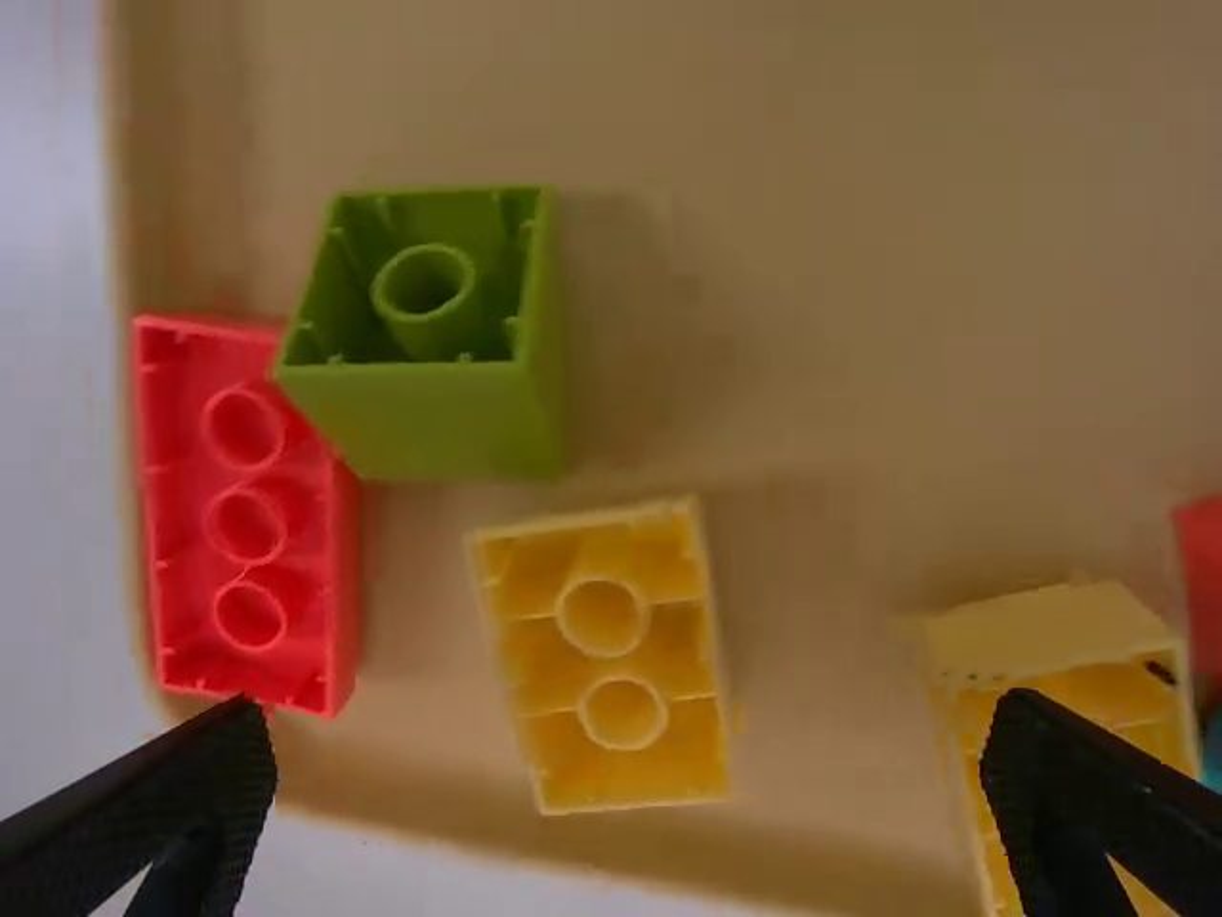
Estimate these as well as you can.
Operator: Is the yellow brick near x=602, y=661 more than 6.4 cm in width? Write 1 for yes and 0 for no.
Robot: 0
Operator: How far back from the lens is the green brick near x=430, y=333?
Robot: 9.8 cm
Operator: camera to the yellow brick near x=602, y=661 distance pls
Robot: 11.3 cm
Operator: What's the length of the vector from the yellow brick near x=602, y=661 to the green brick near x=430, y=333?
Robot: 5.4 cm
Operator: In this picture, how far from the camera is the red brick near x=243, y=524?
Robot: 12.6 cm
